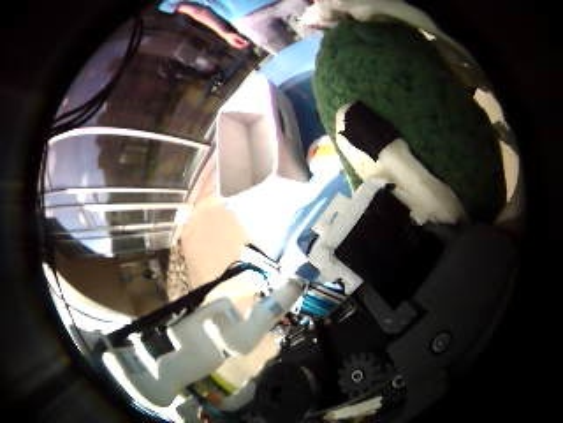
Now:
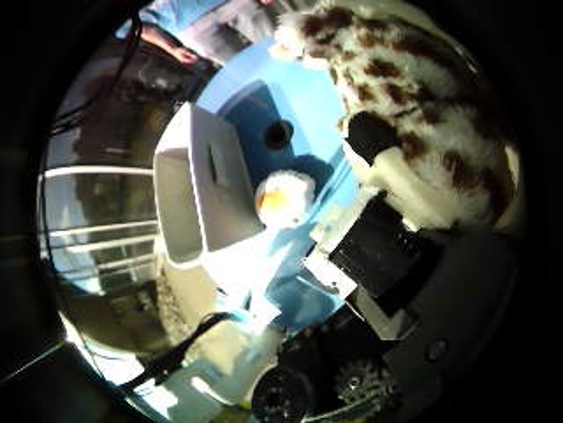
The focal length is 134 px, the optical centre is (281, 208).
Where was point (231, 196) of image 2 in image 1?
[291, 146]
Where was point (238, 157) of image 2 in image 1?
[295, 124]
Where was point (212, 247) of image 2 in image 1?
[279, 171]
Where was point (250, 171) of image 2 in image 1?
[303, 136]
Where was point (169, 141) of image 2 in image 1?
[235, 104]
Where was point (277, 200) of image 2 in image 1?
[328, 151]
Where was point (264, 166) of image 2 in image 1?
[315, 133]
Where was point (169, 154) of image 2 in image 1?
[231, 115]
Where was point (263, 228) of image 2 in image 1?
[307, 179]
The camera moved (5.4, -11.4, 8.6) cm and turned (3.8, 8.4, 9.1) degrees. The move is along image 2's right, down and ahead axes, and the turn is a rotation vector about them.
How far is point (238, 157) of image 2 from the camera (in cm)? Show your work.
Match in image 1: (295, 124)
Lens distortion: too large to triangulate
Depth by eye ≈ 31.2 cm
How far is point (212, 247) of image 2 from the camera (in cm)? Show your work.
Match in image 1: (279, 171)
Lens distortion: too large to triangulate
Depth by eye ≈ 18.9 cm
